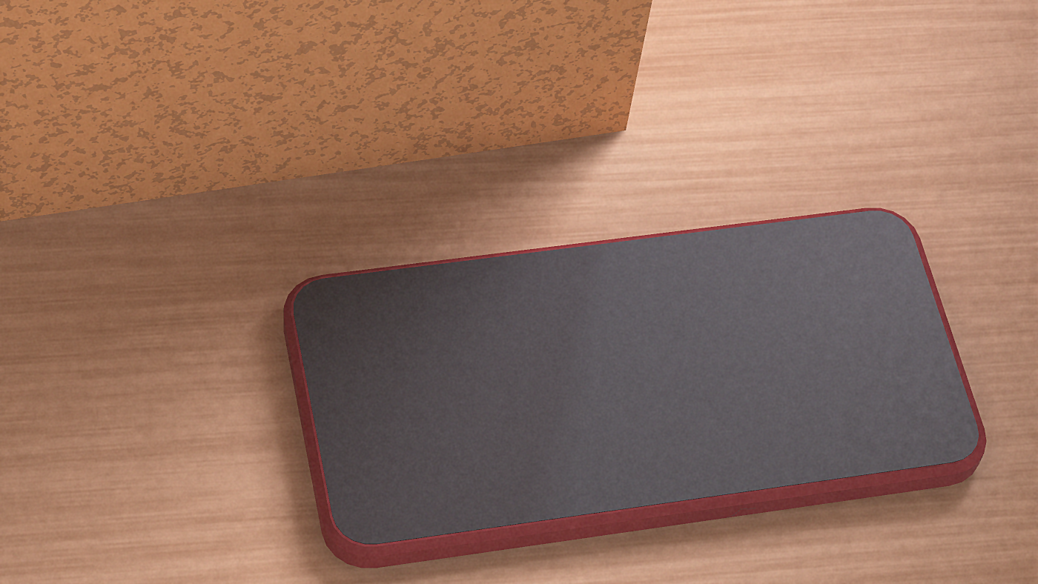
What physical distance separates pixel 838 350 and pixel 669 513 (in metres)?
0.055

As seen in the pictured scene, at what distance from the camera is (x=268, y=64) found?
576 mm

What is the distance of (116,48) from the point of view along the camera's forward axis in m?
0.560

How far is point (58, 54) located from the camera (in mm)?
557

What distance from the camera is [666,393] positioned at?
582mm

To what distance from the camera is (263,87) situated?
1.912 ft

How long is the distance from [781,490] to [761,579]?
19 millimetres

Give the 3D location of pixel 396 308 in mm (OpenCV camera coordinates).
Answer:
(-26, 4, 587)

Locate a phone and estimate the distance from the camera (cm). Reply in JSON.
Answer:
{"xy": [626, 385], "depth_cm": 58.2}

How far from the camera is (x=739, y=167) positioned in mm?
626

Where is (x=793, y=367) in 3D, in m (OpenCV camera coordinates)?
(0.058, 0.016, 0.588)

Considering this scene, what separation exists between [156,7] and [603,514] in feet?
0.447

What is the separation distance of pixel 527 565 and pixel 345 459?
0.043 meters

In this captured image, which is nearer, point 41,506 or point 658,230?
point 41,506

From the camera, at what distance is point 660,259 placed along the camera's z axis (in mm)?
600

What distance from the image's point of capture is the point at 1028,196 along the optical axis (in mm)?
628
